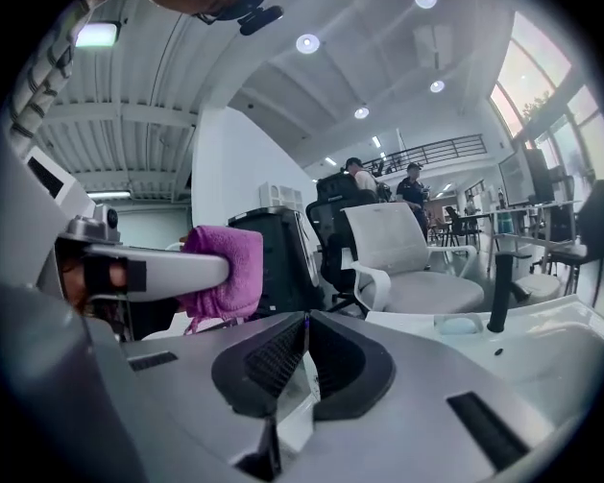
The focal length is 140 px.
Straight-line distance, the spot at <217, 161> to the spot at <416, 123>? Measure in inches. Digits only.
269.2
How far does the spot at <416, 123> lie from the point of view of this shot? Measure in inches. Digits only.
146.1
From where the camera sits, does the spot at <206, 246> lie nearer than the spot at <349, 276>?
Yes.
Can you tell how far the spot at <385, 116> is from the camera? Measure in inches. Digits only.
161.1
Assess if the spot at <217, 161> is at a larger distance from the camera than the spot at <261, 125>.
No.
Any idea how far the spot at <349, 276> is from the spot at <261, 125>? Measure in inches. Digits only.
239.7
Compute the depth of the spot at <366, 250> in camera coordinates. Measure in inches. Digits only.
28.1
